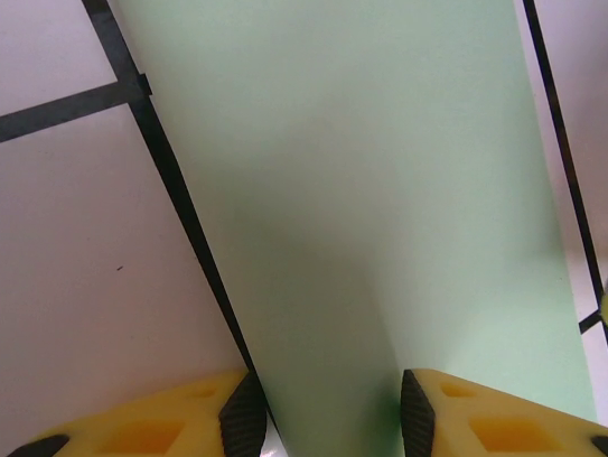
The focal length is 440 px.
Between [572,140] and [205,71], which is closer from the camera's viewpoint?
[205,71]

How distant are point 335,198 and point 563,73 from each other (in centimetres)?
7.8

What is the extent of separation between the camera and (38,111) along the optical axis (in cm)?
7.7

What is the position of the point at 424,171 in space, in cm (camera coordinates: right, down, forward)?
(2.8, -1.3, 10.2)

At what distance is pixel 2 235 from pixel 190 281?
0.032m

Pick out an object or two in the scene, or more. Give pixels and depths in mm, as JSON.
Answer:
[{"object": "paper", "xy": [346, 179], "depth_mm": 95}]

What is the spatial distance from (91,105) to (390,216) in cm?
6.4

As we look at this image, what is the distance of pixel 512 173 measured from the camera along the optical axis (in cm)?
11.3

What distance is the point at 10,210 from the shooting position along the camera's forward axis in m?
0.077

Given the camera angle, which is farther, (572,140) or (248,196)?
(572,140)

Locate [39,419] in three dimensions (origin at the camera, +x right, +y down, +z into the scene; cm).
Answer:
(-4.7, 3.4, 8.1)

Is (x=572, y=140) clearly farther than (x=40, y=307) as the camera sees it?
Yes

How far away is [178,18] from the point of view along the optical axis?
0.082 metres

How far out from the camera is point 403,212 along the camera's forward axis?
10.1cm

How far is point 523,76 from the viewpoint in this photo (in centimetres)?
11.2

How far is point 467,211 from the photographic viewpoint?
0.108 m

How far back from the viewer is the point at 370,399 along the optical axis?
10.0 cm
